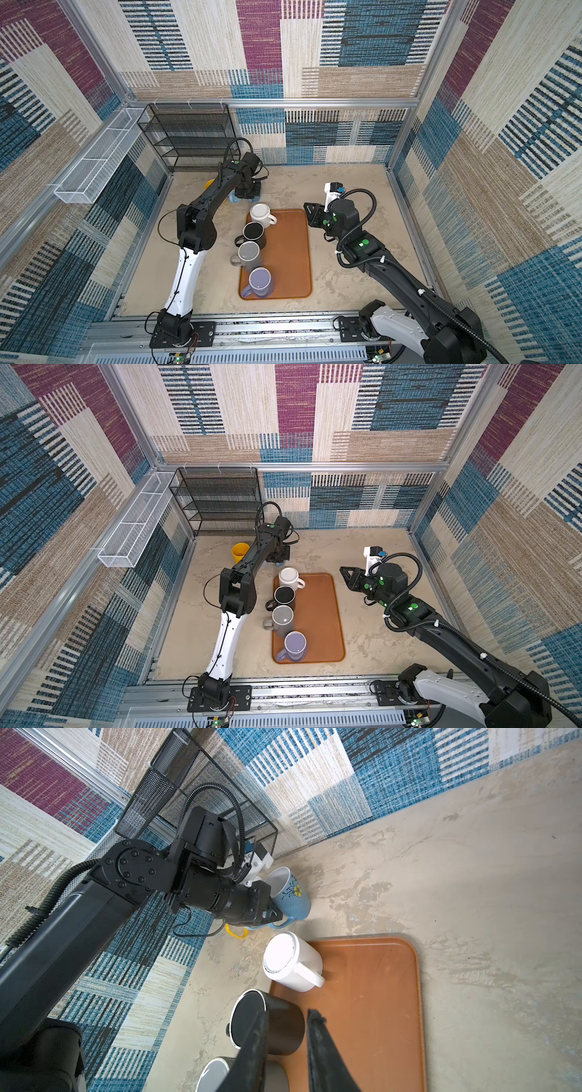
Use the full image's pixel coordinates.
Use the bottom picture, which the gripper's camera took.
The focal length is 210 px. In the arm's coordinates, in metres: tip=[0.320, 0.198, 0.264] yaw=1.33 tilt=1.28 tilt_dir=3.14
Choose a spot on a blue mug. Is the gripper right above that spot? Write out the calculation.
Blue mug: at (291, 898)
Where the gripper would land: (414, 1069)
Gap right in the image ≈ -0.113 m
Gap up in the image ≈ 0.271 m
Image right, in the arm's axes = (cos(yaw), sin(yaw)) = (cos(1.33), sin(1.33)) = (0.238, 0.971)
Image up, in the arm's axes = (-sin(yaw), cos(yaw)) = (-0.971, 0.238)
Move = gap right * image right + gap up * image up = -0.113 * (0.238, 0.971) + 0.271 * (-0.971, 0.238) = (-0.290, -0.045) m
New position = tip + move = (0.320, 0.198) + (-0.290, -0.045) = (0.030, 0.153) m
Length of the move = sqrt((-0.290)^2 + (-0.045)^2) = 0.293 m
Lined up (within 0.02 m)? 0.293 >= 0.02, so no
